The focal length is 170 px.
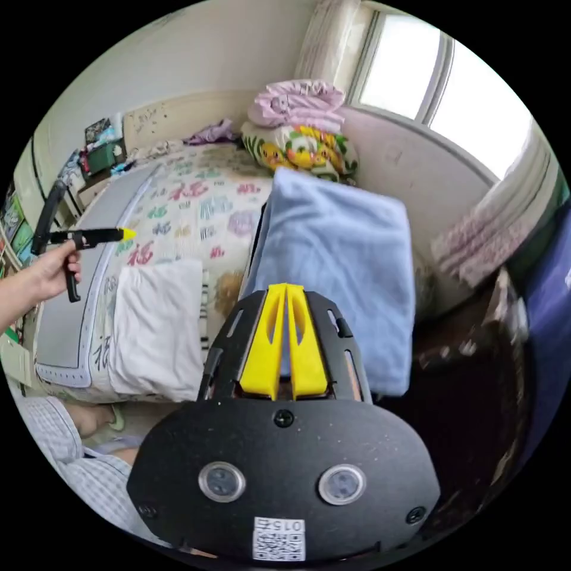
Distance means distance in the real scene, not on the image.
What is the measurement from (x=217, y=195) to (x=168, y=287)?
525 mm

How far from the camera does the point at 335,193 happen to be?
11.35 inches

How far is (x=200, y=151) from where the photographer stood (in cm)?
106.8

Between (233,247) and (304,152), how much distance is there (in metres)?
0.746

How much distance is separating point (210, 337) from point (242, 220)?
457mm

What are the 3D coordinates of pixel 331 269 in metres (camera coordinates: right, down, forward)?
(0.076, -0.034, 0.273)

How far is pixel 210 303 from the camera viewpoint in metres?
0.424

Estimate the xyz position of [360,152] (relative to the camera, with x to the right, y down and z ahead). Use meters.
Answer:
(0.535, -0.999, 0.905)

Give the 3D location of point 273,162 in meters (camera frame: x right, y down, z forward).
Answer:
(-0.077, -0.744, 0.813)

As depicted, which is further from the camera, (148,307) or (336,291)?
(148,307)

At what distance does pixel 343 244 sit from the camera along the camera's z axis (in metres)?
0.274

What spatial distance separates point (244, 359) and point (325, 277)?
0.736 feet

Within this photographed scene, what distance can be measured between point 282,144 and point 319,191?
740 mm

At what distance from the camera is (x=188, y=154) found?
1.011 metres

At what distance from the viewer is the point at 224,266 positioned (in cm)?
48.8

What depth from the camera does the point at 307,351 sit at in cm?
7.2

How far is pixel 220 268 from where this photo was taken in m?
0.482

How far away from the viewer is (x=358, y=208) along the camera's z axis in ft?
0.933

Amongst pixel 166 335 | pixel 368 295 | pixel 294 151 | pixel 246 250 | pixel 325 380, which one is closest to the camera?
pixel 325 380

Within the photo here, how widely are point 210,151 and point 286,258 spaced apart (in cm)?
155.5

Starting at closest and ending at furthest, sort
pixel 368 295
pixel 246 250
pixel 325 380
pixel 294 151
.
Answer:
1. pixel 325 380
2. pixel 368 295
3. pixel 246 250
4. pixel 294 151

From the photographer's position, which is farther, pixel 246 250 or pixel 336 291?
pixel 246 250

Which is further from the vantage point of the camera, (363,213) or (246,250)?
(246,250)
